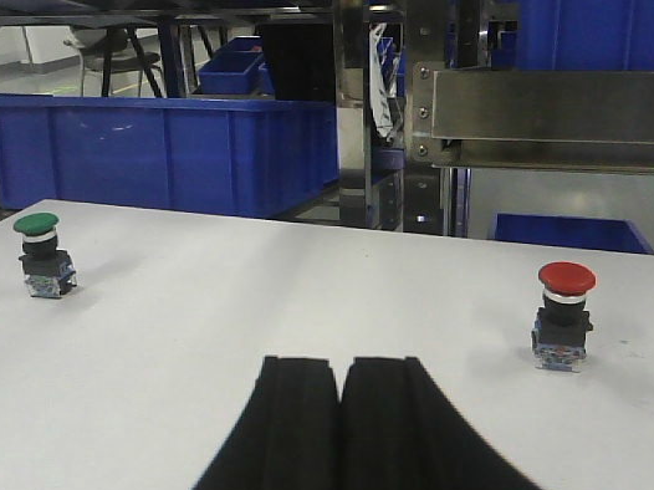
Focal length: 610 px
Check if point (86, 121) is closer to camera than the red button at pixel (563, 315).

No

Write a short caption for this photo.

Two push buttons on a white table in front of a gripper.

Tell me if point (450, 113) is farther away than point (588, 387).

Yes

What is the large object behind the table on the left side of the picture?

A blue plastic bin

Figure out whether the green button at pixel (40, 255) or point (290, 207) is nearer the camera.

The green button at pixel (40, 255)

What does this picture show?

A dark gripper points over a white table with a green push button and a red push button standing on it, with blue bins and a metal frame behind.

